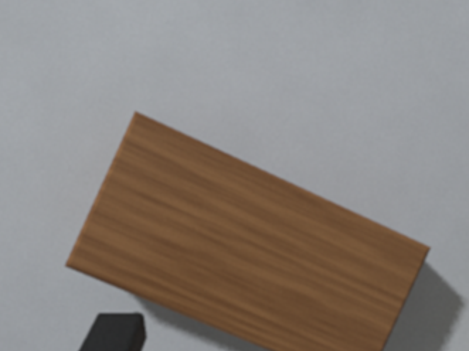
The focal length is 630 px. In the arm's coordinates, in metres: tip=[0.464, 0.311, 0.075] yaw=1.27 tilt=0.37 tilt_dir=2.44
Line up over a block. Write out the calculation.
Block: at (247, 252)
Where the gripper would land: (285, 284)
Gap right in the image ≈ -0.010 m
Gap up in the image ≈ 0.009 m
Image right, in the arm's axes = (cos(yaw), sin(yaw)) = (cos(1.27), sin(1.27)) = (0.296, 0.955)
Image up, in the arm's axes = (-sin(yaw), cos(yaw)) = (-0.955, 0.296)
Move = gap right · image right + gap up · image up = -0.010 · (0.296, 0.955) + 0.009 · (-0.955, 0.296) = (-0.012, -0.007) m
New position = tip + move = (0.464, 0.311) + (-0.012, -0.007) = (0.452, 0.304) m
Distance to move = √((-0.012)² + (-0.007)²) = 0.014 m
Lined up before moving (within 0.02 m)? 0.014 < 0.02, so yes
